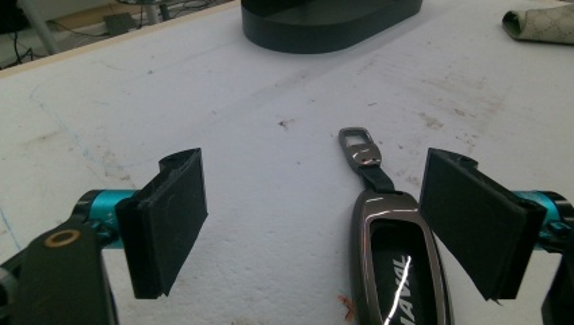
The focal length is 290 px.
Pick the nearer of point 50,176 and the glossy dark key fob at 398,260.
glossy dark key fob at 398,260
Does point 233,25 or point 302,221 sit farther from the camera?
point 233,25
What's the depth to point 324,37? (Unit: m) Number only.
0.303
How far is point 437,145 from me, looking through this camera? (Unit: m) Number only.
0.211
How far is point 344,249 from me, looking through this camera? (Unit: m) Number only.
0.153
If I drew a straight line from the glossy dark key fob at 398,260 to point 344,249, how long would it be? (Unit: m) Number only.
0.027
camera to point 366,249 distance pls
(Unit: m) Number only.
0.136
